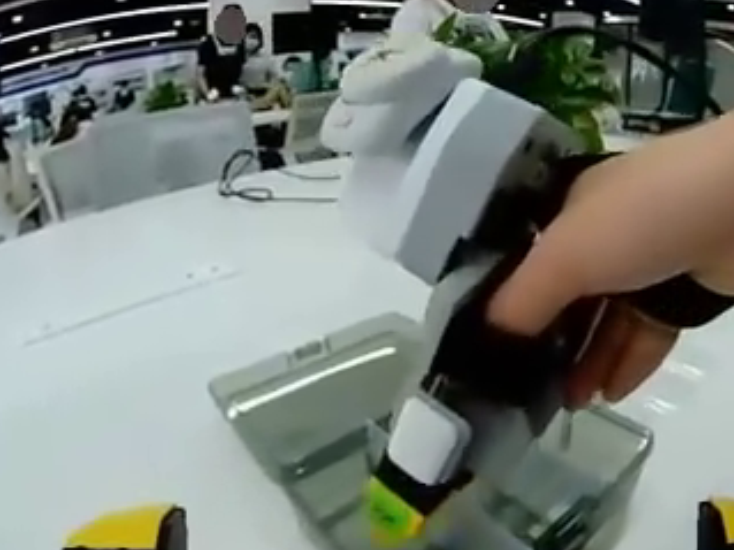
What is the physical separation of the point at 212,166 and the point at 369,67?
113.6 centimetres

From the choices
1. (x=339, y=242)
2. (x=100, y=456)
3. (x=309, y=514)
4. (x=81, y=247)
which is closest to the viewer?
(x=309, y=514)

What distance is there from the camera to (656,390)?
31.5 cm

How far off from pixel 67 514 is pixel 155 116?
1081mm

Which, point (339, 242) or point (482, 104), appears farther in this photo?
point (339, 242)

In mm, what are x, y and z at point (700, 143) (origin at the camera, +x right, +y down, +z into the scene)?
(88, -37, 104)

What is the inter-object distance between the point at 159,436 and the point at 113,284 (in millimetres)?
343

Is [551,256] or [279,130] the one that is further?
[279,130]

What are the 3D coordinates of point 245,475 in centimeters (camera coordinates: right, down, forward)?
(-7.9, 12.3, 27.8)

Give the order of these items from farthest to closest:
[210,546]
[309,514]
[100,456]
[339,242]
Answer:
[339,242], [100,456], [210,546], [309,514]

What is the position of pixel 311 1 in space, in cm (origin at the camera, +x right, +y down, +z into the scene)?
(-74.1, -318.4, 501.9)

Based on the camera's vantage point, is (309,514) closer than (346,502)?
Yes

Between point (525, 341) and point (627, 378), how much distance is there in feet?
0.18

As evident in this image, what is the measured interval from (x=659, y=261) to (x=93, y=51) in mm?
6588

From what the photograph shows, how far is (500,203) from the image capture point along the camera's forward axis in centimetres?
13.5

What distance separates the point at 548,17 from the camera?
15.951ft

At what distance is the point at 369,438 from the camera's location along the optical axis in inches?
9.82

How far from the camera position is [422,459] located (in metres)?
0.15

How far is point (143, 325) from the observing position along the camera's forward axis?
472mm

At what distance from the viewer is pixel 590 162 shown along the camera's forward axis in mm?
138

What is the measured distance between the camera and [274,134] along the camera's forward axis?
10.250ft

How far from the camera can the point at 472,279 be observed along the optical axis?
140 mm

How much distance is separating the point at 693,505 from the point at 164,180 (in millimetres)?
1210
